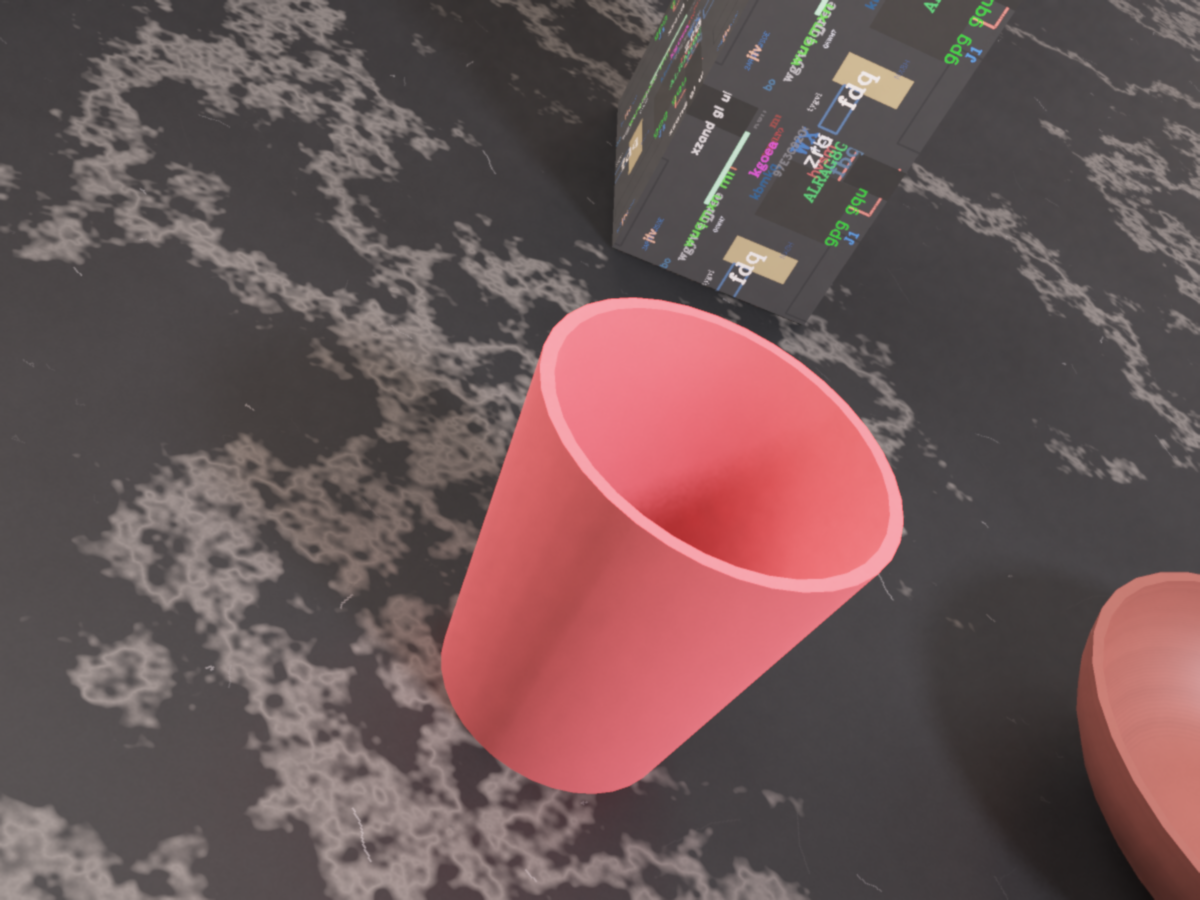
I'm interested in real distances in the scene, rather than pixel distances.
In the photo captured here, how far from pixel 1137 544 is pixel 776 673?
0.178 meters

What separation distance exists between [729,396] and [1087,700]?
0.402ft

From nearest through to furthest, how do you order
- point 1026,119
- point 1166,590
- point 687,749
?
point 687,749, point 1166,590, point 1026,119

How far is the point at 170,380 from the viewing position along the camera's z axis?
0.377m

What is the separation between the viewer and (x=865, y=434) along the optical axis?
0.334 meters

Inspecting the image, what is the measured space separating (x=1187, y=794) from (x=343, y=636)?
0.232 metres

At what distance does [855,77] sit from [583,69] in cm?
14.9

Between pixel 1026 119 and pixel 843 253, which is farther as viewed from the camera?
pixel 1026 119

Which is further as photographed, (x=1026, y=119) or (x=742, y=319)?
(x=1026, y=119)

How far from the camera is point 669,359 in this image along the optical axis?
343mm

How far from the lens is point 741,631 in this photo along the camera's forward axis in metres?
0.295

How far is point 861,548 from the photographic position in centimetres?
31.8

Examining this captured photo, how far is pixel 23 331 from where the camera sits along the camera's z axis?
367mm

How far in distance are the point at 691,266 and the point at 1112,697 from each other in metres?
0.183

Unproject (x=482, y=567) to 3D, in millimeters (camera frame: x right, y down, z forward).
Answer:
(-24, 24, 325)

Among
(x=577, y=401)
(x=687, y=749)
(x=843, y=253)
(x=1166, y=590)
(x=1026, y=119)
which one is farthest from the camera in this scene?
(x=1026, y=119)

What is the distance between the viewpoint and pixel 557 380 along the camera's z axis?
323 mm

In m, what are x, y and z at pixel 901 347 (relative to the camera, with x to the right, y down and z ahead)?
(0.102, -0.035, 0.541)

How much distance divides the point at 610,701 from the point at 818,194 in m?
0.227

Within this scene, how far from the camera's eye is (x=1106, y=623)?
406 millimetres

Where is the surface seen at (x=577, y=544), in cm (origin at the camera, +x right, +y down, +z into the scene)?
(-0.4, 1.7, 29.2)

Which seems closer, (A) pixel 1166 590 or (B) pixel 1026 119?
(A) pixel 1166 590

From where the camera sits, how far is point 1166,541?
0.525 meters
